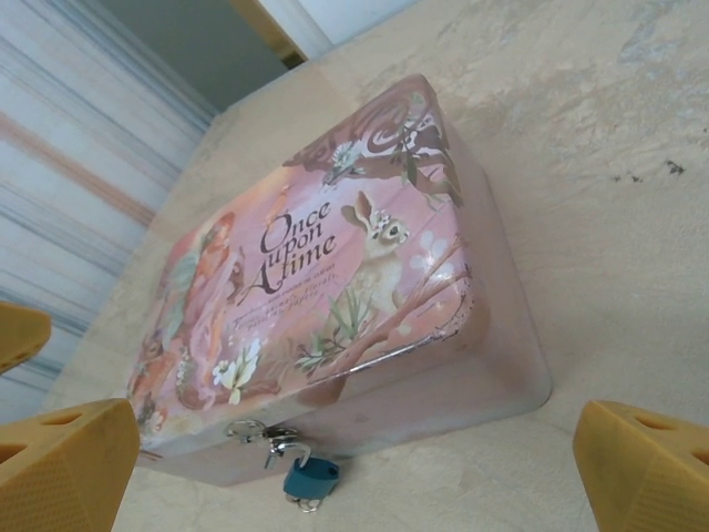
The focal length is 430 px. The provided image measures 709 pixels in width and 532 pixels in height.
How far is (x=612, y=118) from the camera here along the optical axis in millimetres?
254

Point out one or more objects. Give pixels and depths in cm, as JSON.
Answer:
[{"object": "hasp", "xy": [256, 432], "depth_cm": 19.9}, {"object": "padlock", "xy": [310, 477], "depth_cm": 22.4}]

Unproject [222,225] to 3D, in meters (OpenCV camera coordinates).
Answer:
(-0.098, -0.029, 0.315)

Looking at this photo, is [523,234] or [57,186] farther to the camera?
[57,186]

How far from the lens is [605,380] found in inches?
7.28

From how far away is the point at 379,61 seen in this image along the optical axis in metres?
0.499

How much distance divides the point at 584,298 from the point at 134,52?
863 mm

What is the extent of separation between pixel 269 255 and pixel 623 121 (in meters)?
0.219

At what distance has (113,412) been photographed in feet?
0.287

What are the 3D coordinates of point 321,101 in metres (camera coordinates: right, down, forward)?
(-0.044, -0.207, 0.549)

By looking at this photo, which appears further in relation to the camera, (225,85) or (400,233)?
(225,85)

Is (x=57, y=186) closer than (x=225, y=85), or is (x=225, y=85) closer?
(x=57, y=186)

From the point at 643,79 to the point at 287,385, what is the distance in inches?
10.48

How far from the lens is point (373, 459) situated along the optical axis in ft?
0.775

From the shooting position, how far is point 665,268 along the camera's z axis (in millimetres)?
193

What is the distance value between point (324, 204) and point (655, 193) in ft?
0.555

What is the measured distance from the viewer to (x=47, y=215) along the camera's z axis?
2.262 feet

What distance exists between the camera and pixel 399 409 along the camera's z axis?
192mm
